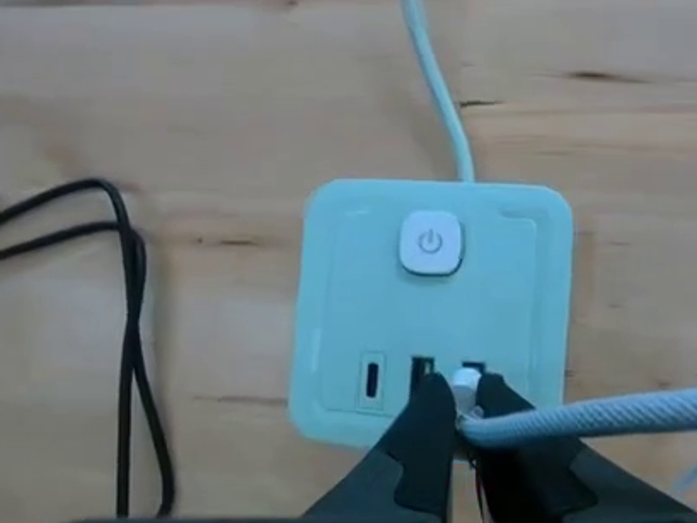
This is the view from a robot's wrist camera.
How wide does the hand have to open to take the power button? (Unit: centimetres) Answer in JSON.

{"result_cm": 1.5}

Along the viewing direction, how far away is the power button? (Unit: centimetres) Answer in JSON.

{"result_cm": 13.3}

